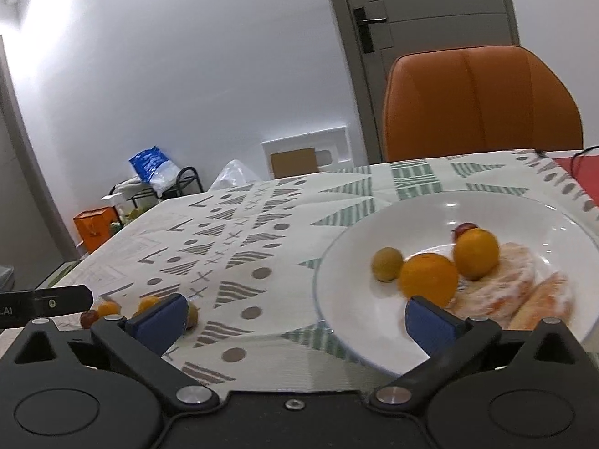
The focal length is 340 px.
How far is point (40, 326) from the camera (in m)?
0.070
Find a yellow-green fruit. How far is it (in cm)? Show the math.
Position in the image: (386, 263)
Endpoints: (380, 282), (392, 247)
Apparent size = sqrt((392 - 380)^2 + (282 - 247)^2) = 37 px
Physical size: about 2.8 cm
Distance = focal length * physical size / apparent size = 340 * 2.8 / 37 = 25.7 cm
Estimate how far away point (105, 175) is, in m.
2.194
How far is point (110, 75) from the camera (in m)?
1.831
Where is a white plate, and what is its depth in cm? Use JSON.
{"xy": [536, 225], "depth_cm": 22.4}
